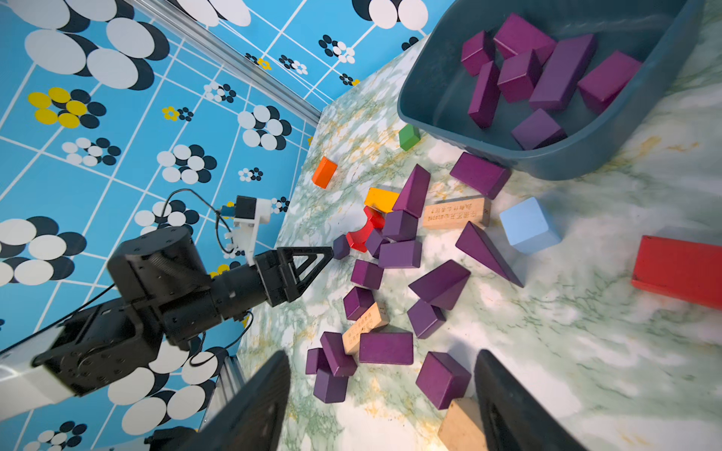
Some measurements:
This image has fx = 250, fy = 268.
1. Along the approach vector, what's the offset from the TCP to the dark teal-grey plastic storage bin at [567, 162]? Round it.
12 cm
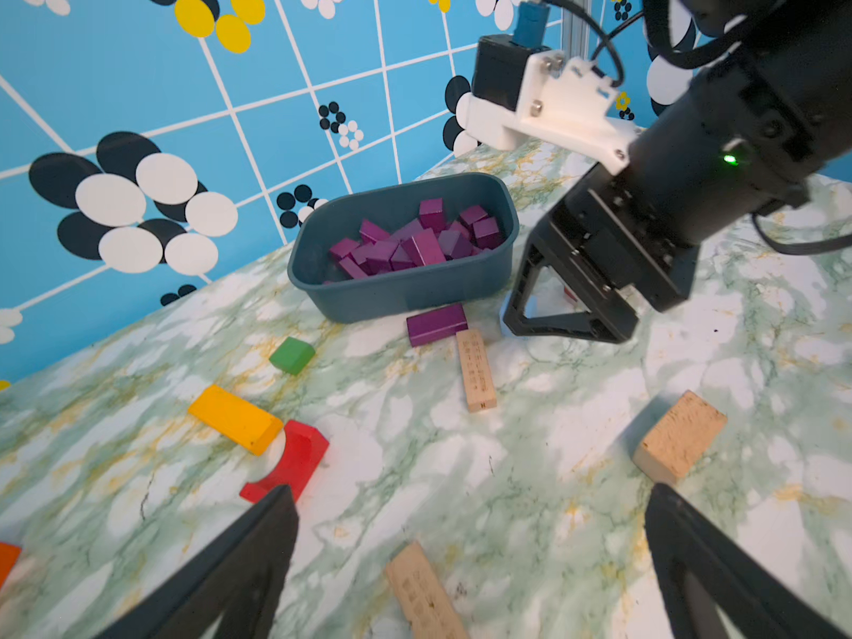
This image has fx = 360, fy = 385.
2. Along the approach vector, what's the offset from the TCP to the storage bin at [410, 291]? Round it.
26 cm
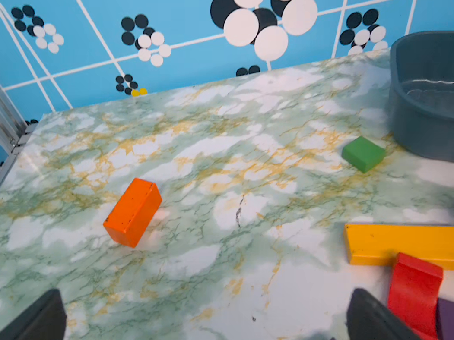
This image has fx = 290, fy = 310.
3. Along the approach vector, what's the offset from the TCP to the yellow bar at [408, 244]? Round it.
11 cm
